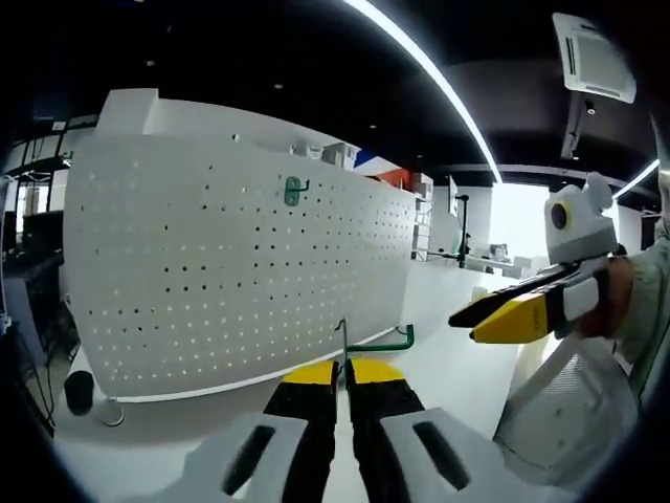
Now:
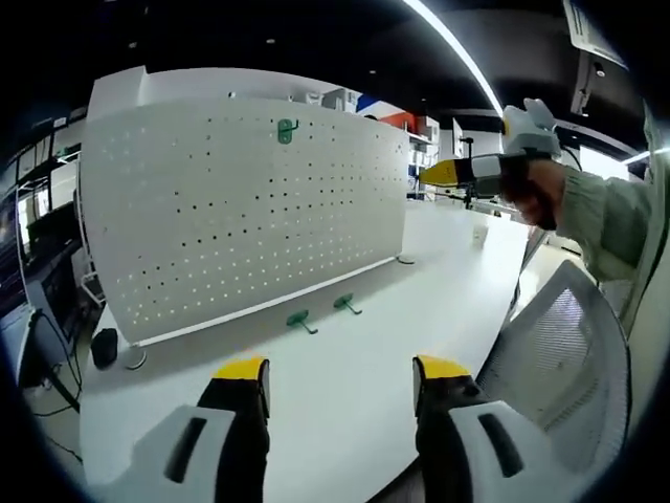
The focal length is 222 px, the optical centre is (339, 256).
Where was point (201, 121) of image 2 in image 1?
[201, 165]
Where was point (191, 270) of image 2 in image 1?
[176, 335]
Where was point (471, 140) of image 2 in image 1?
[467, 198]
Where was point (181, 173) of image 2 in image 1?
[172, 224]
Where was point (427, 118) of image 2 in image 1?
[422, 175]
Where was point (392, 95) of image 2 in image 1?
[389, 151]
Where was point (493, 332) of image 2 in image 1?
[499, 403]
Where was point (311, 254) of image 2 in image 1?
[309, 327]
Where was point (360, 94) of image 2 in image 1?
[359, 149]
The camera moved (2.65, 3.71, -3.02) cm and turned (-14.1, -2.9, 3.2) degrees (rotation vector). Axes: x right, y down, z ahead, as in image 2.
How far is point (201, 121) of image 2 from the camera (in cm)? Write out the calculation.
Same point in image 1: (201, 165)
Lens distortion: too large to triangulate
Estimated depth ≈ 22.8 cm
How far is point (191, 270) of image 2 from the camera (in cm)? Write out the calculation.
Same point in image 1: (176, 335)
Lens distortion: too large to triangulate
Estimated depth ≈ 28.9 cm
